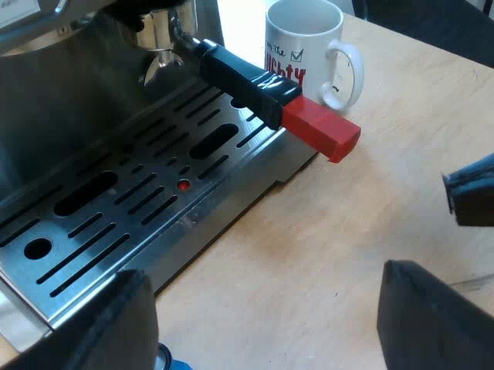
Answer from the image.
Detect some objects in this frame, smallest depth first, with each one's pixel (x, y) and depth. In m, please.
- black plastic part: [469, 190]; 0.213 m
- black and red portafilter: [279, 102]; 0.285 m
- black plastic part: [265, 93]; 0.291 m
- silver espresso machine: [115, 156]; 0.402 m
- white mug: [302, 40]; 0.464 m

